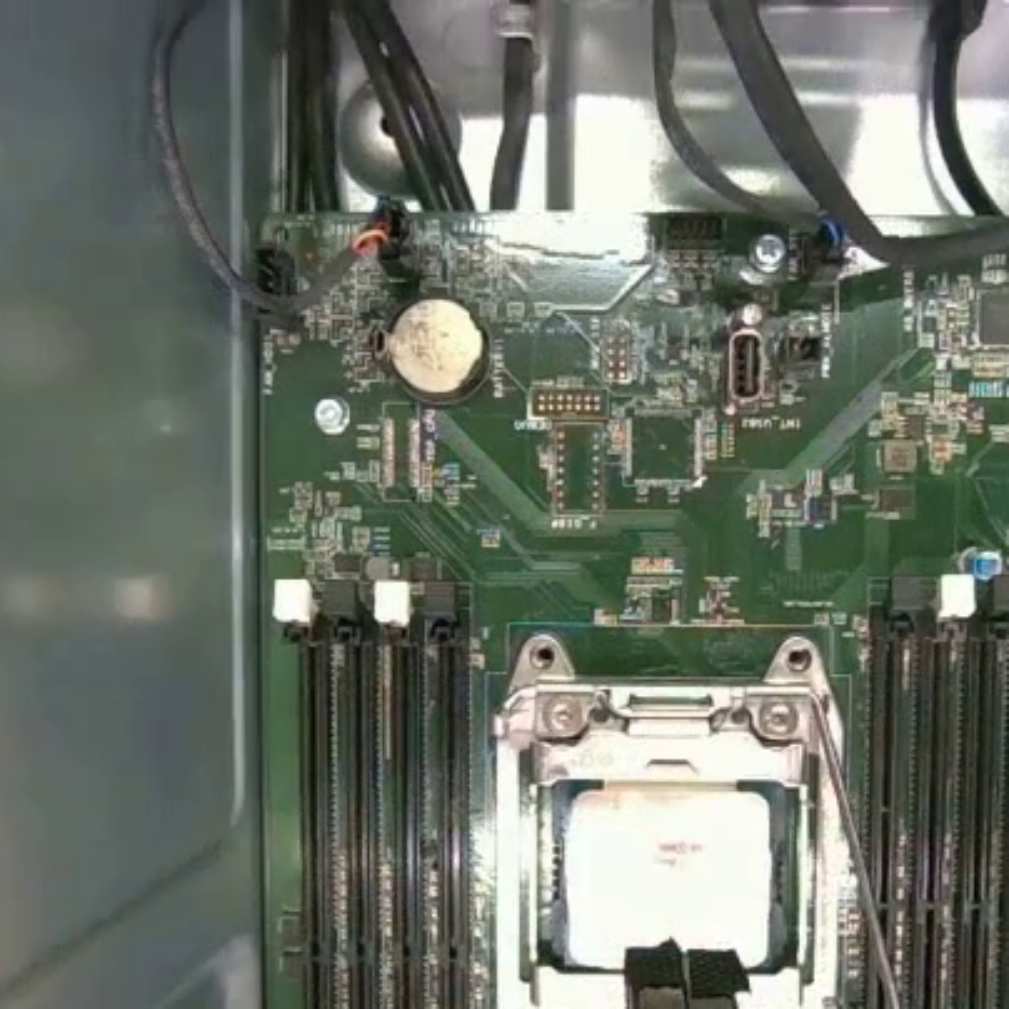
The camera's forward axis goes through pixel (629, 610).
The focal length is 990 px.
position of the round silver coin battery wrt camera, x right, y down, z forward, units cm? (-4.1, -5.6, 21.2)
